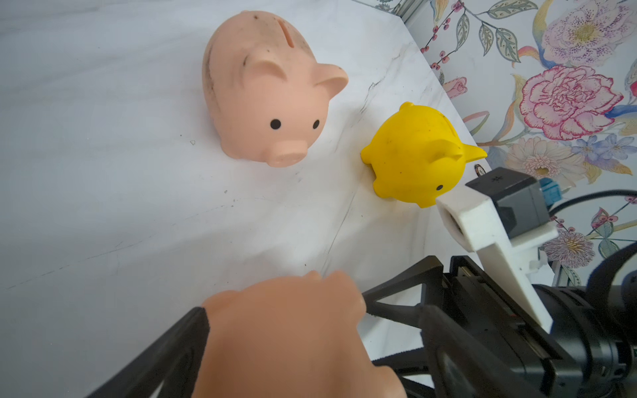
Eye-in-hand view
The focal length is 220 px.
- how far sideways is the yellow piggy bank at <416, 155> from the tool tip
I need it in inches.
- Right: 4.3 in.
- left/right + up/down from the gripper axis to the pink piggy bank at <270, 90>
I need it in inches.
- Left: 1.2 in; up: 3.1 in.
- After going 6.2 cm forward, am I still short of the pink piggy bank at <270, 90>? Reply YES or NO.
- YES.
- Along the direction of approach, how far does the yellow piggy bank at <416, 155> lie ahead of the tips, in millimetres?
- Approx. 169 mm.
